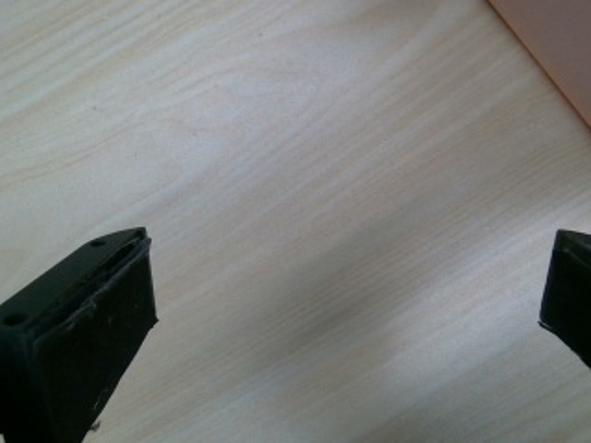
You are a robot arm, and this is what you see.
Let me check the distance from the surface at (x=340, y=351) to the surface at (x=80, y=176). (Unit: m) A rough figure will do. Answer in JSON. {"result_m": 0.13}
How far off is the surface at (x=320, y=335) from whoever took this picture, in m? A rough figure will do. Answer in JSON. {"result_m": 0.15}
Compute the depth of the surface at (x=340, y=351) in camera coordinates. (Unit: m) A rough figure will do. Answer in JSON. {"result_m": 0.15}
Quick one: depth of the surface at (x=392, y=106), in m? A rough figure will do. Answer in JSON. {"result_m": 0.16}
Camera-to-surface at (x=370, y=87) range, in m? A rough figure will do. Answer in JSON. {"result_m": 0.16}
Straight-line distance, the surface at (x=320, y=335) to the surface at (x=392, y=106), in m? A rough figure will do. Answer in JSON. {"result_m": 0.09}
If you measured straight from the surface at (x=268, y=412) to the surface at (x=370, y=87) with a ruler, what would you get, in m? A rough figure will do. Answer in JSON. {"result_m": 0.13}
Along the viewing direction, how far away is the surface at (x=80, y=176), in m? A rough figure will do. Answer in JSON. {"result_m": 0.17}
